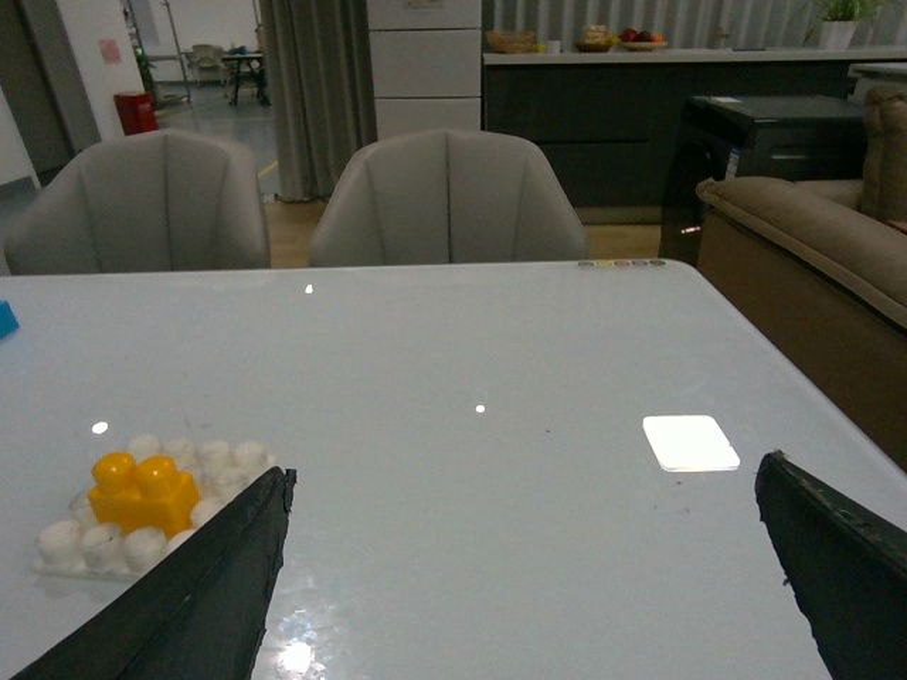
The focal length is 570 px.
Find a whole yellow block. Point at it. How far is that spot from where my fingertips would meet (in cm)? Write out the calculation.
Where the fingertips would meet: pixel (498, 473), depth ≈ 10.0 cm
Whole yellow block: pixel (146, 495), depth ≈ 39.0 cm
Ahead = object depth − fingertip depth = 39.0 − 10.0 = 29.0 cm
Right of the fingertips ≈ -22.2 cm
Down from the fingertips ≈ 8.1 cm
Total distance = √(ahead² + right² + down²) = √(29.0² + (-22.2)² + 8.1²) = 37.4 cm
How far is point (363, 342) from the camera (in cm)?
68.2
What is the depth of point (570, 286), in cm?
81.4
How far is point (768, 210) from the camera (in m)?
1.280
